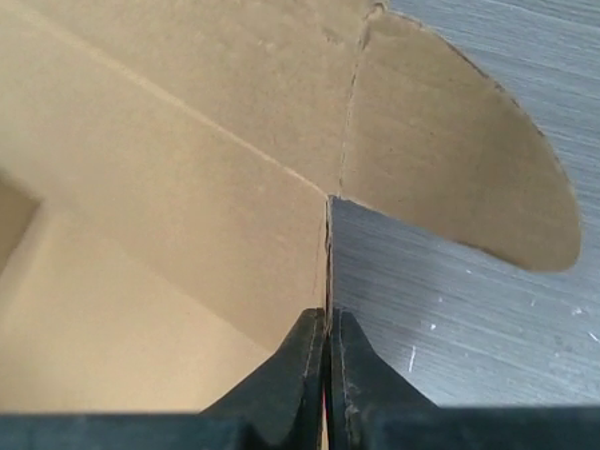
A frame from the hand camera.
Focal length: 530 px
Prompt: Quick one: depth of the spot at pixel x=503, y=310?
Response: 31.6 cm

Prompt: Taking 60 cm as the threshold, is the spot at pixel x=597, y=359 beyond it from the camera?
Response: nope

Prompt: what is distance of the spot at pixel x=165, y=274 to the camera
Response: 36.0 cm

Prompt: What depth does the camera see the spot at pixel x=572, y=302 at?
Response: 30.6 cm

